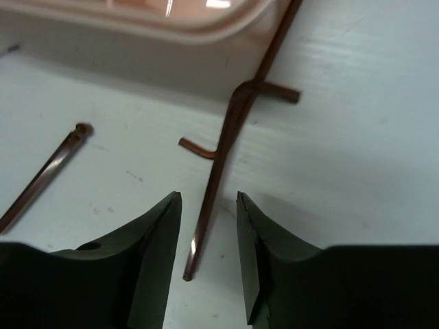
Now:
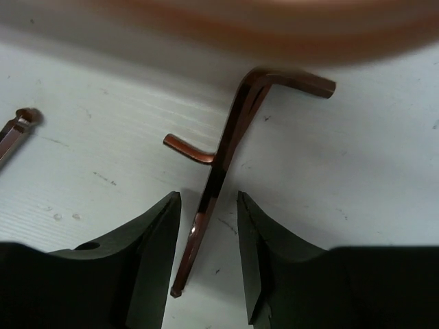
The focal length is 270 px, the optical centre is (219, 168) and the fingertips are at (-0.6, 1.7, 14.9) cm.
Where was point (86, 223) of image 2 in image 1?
[118, 215]
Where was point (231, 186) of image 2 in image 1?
[230, 178]
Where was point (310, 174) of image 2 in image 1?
[290, 165]
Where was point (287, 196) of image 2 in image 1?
[275, 184]
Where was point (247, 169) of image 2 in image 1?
[242, 163]
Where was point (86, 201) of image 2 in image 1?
[119, 196]
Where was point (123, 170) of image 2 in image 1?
[148, 168]
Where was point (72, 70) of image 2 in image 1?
[116, 94]
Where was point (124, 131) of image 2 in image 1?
[150, 137]
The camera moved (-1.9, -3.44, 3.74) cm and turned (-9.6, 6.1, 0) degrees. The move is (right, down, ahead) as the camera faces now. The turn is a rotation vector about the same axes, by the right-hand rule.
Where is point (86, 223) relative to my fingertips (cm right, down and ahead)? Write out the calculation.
Match in image 1: (118, 215)
Lens distortion: small
Corrected for the turn = (118, 215) rotated by (9.6, -6.1, 0) degrees = (86, 170)
Disparity in y = 170 - 223 = -53 px
Pixels from centre = 170 - 168 = 2 px
Depth = (focal length × move down - pixels from centre × move ahead) / disparity = (270 × (-3.44) - 2 × 3.74) / (-53) = (-928.8 - 7.48) / (-53) = -936.28 / (-53) = 17.7 cm
Right of the camera = (x - centre x) × depth / focal length = (86 - 219) × 17.7 / 270 = -8.7 cm
Down from the camera = (y - centre y) × depth / focal length = (223 - 168) × 17.7 / 270 = 3.6 cm
From the fingertips = (right, down, depth) - fingertips = (-8.7, 3.6, 17.7) - (-0.6, 1.7, 14.9) = (-8.1, 1.9, 2.8) cm
Would closing now pinch that exact spot? no
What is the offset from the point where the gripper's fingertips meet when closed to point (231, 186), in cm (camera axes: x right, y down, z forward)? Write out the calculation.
Match in image 1: (230, 178)
Lens distortion: small
Corrected for the turn = (230, 178) rotated by (9.6, -6.1, 0) degrees = (201, 132)
Disparity in y = 132 - 186 = -54 px
Pixels from centre = 132 - 168 = -36 px
Depth = (focal length × move down - pixels from centre × move ahead) / disparity = (270 × (-3.44) - (-36) × 3.74) / (-54) = (-928.8 - (-134.64)) / (-54) = -794.16 / (-54) = 14.7 cm
Right of the camera = (x - centre x) × depth / focal length = (231 - 219) × 14.7 / 270 = 0.7 cm
Down from the camera = (y - centre y) × depth / focal length = (186 - 168) × 14.7 / 270 = 1.0 cm
From the fingertips = (right, down, depth) - fingertips = (0.7, 1.0, 14.7) - (-0.6, 1.7, 14.9) = (1.3, -0.7, -0.2) cm
Would closing now pinch that exact spot? yes
